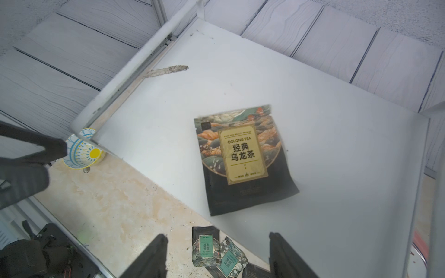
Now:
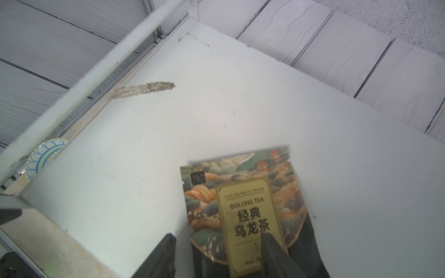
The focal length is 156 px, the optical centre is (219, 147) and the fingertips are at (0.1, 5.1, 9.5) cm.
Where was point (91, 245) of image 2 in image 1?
[139, 166]
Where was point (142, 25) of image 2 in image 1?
[165, 25]
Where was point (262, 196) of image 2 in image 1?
[249, 136]
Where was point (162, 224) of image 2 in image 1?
[183, 154]
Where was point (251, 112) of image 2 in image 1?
[245, 84]
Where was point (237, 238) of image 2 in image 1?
[232, 161]
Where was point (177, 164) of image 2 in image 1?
[191, 118]
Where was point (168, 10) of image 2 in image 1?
[183, 14]
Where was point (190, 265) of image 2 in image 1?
[202, 177]
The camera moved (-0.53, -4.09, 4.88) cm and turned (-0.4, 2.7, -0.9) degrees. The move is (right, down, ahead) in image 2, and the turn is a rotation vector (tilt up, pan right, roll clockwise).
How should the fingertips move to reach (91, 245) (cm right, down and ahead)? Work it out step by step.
Match in image 1: (139, 166)
Lens distortion: small
With the camera's turn undone = (139, 166) rotated by (0.4, -2.7, 0.9) degrees = (129, 164)
Shift in y = 164 - 245 = -81 px
Pixels from centre = 164 - 147 = 17 px
Depth = (focal length * move down - pixels from centre * move ahead) / shift = (156 * (-4.09) - 17 * 4.88) / (-81) = (-638.04 - 82.96) / (-81) = -721 / (-81) = 8.9 cm
Right of the camera ~ -7.3 cm
Down from the camera ~ 5.2 cm
From the fingertips = (right, down, depth) - fingertips = (-7.3, 5.2, 8.9) - (0.1, 5.1, 9.5) = (-7.4, 0.1, -0.6) cm
If I closed now, would that point be between the fingertips? no
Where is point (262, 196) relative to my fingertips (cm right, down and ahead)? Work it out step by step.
Match in image 1: (249, 136)
Lens distortion: small, but non-square pixels can throw off triangulation
Depth by eye ~ 10.7 cm
Right of the camera ~ 2.9 cm
Down from the camera ~ 3.1 cm
From the fingertips = (right, down, depth) - fingertips = (2.9, 3.1, 10.7) - (0.1, 5.1, 9.5) = (2.8, -2.0, 1.2) cm
If I closed now, would that point be between the fingertips? no
